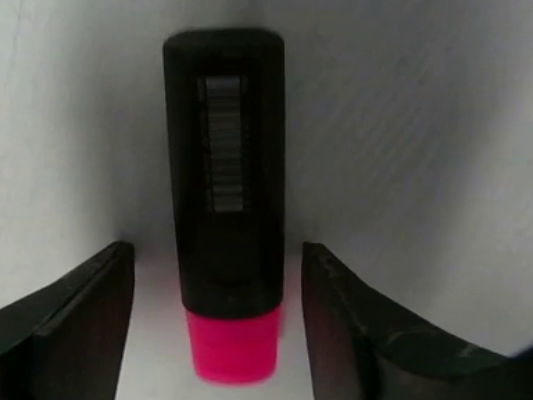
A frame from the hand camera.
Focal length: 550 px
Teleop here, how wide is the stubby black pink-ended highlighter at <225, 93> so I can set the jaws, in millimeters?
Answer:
26
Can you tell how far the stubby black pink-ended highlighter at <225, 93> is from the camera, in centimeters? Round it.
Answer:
11
